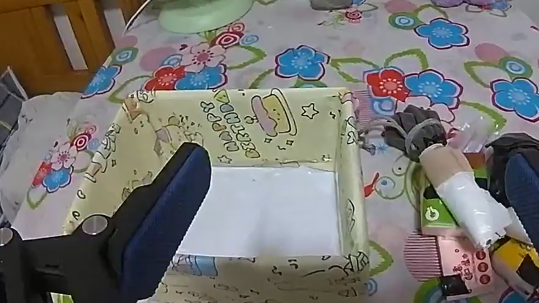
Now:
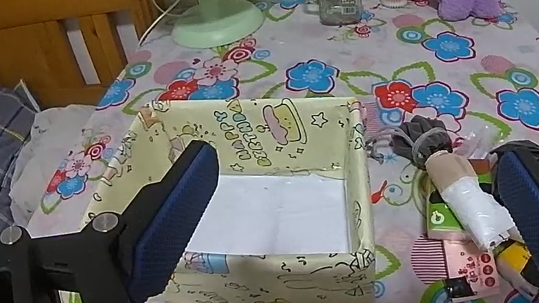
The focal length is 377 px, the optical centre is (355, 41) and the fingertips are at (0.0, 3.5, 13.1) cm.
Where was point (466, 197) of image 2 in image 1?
[462, 193]
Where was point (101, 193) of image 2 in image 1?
[85, 190]
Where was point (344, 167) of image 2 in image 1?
[336, 159]
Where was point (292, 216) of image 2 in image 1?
[281, 209]
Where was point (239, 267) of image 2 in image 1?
[228, 269]
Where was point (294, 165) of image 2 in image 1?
[283, 157]
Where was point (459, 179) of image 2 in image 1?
[454, 175]
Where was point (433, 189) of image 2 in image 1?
[427, 183]
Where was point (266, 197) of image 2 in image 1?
[254, 189]
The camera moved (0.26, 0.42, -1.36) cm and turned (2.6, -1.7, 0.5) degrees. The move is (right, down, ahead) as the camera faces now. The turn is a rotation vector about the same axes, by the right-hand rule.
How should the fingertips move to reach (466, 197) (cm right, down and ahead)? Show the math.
Match in image 1: (462, 193)
Lens distortion: too large to triangulate
Estimated depth ~ 26.4 cm
Right of the camera ~ 8.5 cm
Down from the camera ~ 12.0 cm
Offset = (right, down, depth) - fingertips = (8.5, 12.0, 26.4) - (0.0, 3.5, 13.1) = (8.5, 8.5, 13.3) cm
Between the fingers? no
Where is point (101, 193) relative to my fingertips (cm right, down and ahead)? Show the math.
Match in image 1: (85, 190)
Lens distortion: too large to triangulate
Estimated depth ~ 20.9 cm
Right of the camera ~ -18.3 cm
Down from the camera ~ 10.9 cm
Offset = (right, down, depth) - fingertips = (-18.3, 10.9, 20.9) - (0.0, 3.5, 13.1) = (-18.3, 7.4, 7.8) cm
Between the fingers? no
